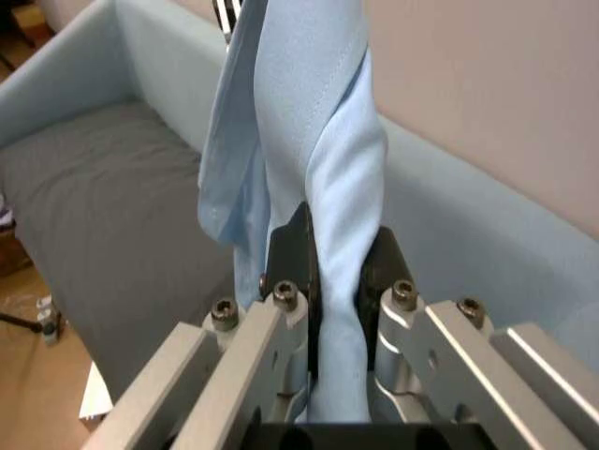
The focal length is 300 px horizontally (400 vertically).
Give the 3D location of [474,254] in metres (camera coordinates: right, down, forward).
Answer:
(0.379, 0.046, 0.640)

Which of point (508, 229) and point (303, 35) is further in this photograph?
point (508, 229)

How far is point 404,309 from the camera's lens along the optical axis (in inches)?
3.69

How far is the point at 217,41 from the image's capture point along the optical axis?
0.999 metres

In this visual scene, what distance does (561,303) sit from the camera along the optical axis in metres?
0.548

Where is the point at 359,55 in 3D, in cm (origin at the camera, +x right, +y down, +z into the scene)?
(2.6, -5.2, 12.3)

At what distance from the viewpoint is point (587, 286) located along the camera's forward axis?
533 millimetres

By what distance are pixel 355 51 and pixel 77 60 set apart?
1.543 meters

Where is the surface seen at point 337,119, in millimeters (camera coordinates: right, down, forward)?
(17, -32, 124)

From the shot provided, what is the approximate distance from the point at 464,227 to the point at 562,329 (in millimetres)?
211

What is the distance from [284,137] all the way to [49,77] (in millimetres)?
1502

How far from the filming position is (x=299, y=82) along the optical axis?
0.131 meters

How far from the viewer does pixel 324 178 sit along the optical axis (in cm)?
12.1

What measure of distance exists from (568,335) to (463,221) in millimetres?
228

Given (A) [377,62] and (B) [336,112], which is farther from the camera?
(A) [377,62]

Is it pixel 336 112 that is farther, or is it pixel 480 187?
pixel 480 187

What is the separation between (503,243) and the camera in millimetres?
603

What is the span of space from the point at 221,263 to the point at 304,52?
0.847m

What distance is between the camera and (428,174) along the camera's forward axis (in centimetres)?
69.2

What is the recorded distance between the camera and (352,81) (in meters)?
0.125

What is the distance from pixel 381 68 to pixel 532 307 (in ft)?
1.623
